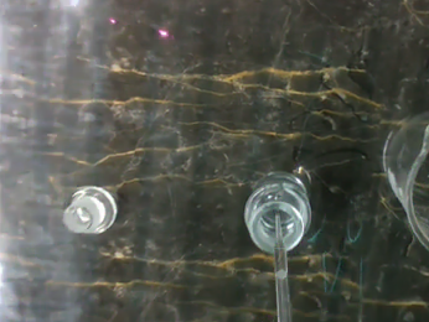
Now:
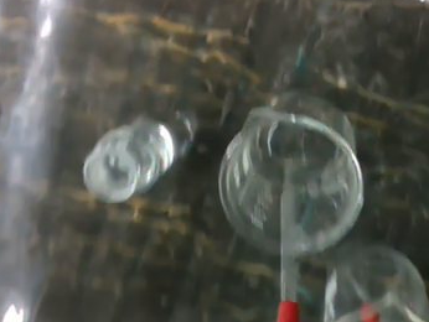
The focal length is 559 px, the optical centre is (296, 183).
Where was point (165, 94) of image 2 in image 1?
[290, 142]
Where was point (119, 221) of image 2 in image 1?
[261, 282]
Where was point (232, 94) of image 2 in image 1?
[357, 127]
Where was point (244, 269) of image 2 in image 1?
[397, 303]
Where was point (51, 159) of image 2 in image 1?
[183, 232]
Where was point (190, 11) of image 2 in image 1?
[303, 55]
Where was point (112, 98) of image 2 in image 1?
[237, 157]
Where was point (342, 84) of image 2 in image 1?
out of view
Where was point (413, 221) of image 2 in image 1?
out of view
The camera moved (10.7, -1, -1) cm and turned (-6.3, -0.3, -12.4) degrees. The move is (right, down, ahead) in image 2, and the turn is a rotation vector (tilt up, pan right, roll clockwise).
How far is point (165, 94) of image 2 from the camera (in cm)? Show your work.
In image 1: (290, 142)
Lens distortion: small
With the camera's turn undone = (290, 142) rotated by (6.3, 0.3, 12.4) degrees = (309, 80)
Parallax in x = 309 - 165 = 144 px
Pixels from centre = 309 - 296 = 13 px
Depth = (focal length * move right - pixels from centre * move ahead) / parallax = (559 * 10.7 - 13 * (-1)) / 144 = (5981.3 - (-13)) / 144 = 5994.3 / 144 = 41.6 cm
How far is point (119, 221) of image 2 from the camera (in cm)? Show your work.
In image 1: (261, 282)
Lens distortion: small
With the camera's turn undone = (261, 282) rotated by (6.3, 0.3, 12.4) degrees = (251, 211)
Parallax in x = 251 - 119 = 132 px
Pixels from centre = 251 - 296 = -45 px
Depth = (focal length * move right - pixels from centre * move ahead) / parallax = (559 * 10.7 - (-45) * (-1)) / 132 = (5981.3 - 45) / 132 = 5936.3 / 132 = 45.0 cm
